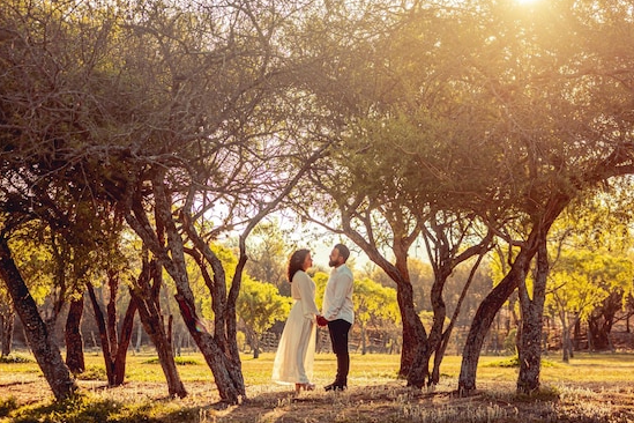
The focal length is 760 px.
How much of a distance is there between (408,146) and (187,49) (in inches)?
158

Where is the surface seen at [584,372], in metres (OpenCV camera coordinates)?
(11.98, 7.20, 33.87)

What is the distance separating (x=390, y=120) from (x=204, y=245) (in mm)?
4274

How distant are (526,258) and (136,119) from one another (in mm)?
7460

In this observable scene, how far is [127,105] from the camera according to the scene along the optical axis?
484 inches

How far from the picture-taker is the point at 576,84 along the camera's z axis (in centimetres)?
1285

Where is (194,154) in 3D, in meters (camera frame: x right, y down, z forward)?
(-2.20, -1.03, 13.65)

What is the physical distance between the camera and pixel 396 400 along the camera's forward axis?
519 inches

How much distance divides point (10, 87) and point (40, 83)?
0.67 m

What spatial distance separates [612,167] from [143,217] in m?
8.61

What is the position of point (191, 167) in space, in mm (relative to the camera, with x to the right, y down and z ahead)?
(-2176, -769, 13107)

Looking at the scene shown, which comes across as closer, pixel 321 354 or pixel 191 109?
pixel 191 109

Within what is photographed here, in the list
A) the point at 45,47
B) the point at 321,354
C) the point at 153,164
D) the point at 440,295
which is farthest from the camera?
the point at 321,354

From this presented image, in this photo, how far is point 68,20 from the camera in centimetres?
1240

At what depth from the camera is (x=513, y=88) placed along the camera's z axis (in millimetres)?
12536

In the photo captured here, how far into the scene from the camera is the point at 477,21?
40.5ft

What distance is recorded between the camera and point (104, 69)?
39.9ft

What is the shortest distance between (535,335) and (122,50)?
29.0 ft

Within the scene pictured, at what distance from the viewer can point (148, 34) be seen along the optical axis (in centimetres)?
1262

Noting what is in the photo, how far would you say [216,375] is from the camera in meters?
13.2

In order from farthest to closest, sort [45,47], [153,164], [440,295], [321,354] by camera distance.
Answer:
[321,354], [440,295], [153,164], [45,47]

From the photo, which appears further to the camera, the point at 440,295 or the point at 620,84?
the point at 440,295

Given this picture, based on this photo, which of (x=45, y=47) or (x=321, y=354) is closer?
(x=45, y=47)
